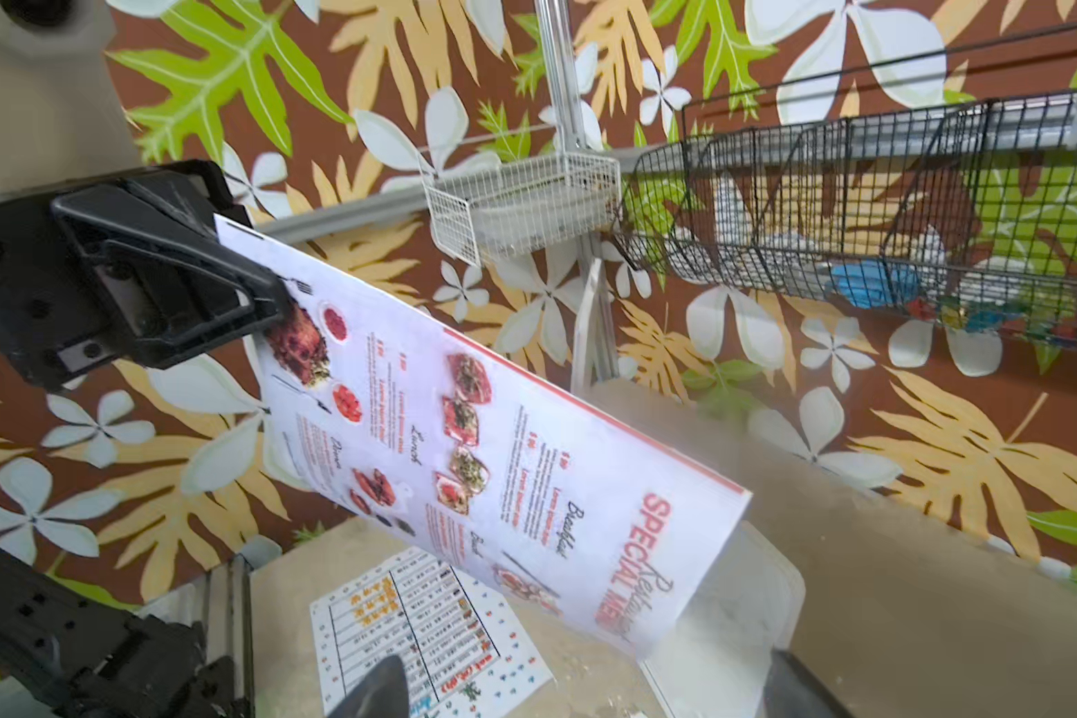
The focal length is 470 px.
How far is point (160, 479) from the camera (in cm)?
64.0
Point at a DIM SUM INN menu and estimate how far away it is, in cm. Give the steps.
Position in the image: (417, 427)
Endpoints: (256, 339), (699, 582)
Size in the image = √((699 - 256)² + (582 - 339)²) = 505 px
Actual size ≈ 20.2 cm
Distance from the camera = focal length × actual size / size in the image = 470 × 20.2 / 505 = 18.8 cm
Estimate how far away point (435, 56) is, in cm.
67.7
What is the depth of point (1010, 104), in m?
0.357
